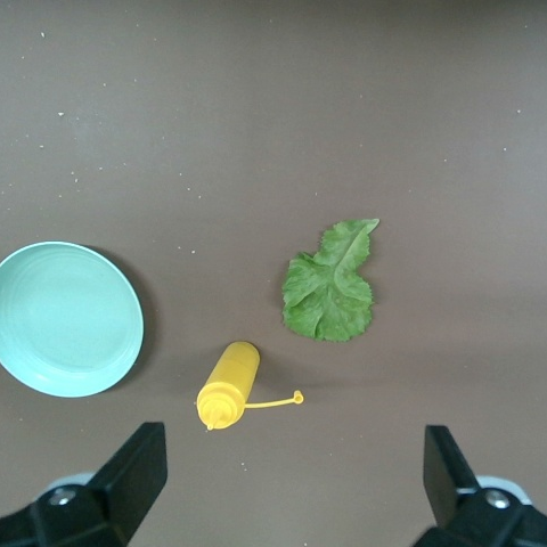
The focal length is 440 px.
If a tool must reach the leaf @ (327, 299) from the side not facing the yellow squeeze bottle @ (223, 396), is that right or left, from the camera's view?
right

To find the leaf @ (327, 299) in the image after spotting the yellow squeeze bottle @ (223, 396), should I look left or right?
right

